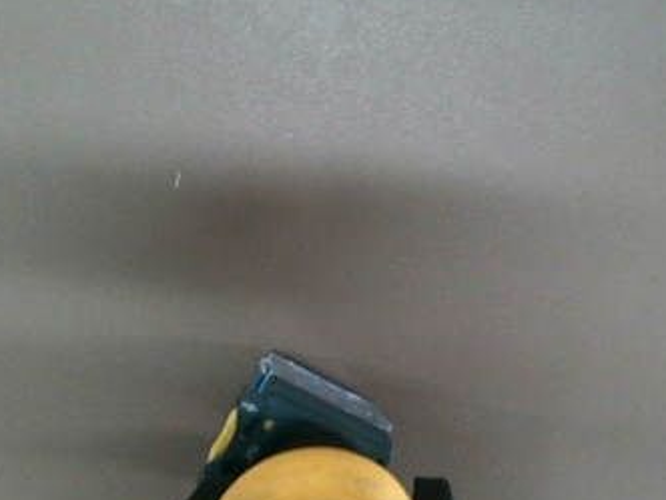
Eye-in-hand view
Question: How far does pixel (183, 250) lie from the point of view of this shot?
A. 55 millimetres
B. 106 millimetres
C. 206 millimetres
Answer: C

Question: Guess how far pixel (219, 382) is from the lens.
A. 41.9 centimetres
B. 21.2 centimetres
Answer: B

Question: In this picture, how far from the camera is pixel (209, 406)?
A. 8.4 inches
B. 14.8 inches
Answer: A

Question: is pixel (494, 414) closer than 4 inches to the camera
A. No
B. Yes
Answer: A

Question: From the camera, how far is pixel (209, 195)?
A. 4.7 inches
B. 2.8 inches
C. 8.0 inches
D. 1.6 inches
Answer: C

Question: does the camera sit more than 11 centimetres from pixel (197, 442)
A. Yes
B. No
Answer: A

